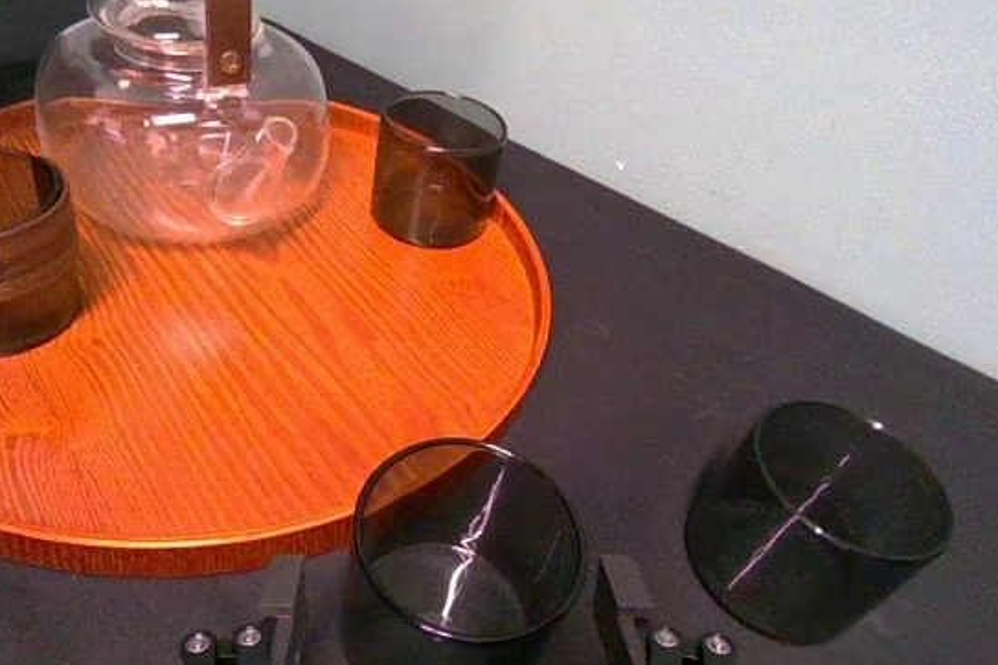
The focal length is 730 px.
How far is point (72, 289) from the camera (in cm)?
30.1
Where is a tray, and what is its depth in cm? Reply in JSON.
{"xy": [260, 394], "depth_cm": 29.7}
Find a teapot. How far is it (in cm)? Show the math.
Position in the image: (175, 118)
Edges: (37, 76), (320, 76)
Span in the image = 320 - 37 = 283 px
Actual span: about 13.0 cm
Distance from the camera = focal length * actual span / span in the image = 730 * 13.0 / 283 = 33.5 cm
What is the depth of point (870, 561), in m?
0.21
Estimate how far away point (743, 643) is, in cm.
25.0
